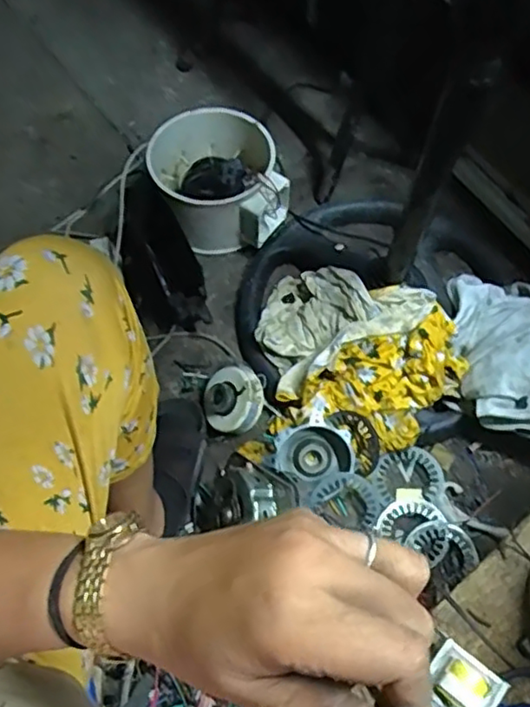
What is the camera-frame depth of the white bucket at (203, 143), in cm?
102.1
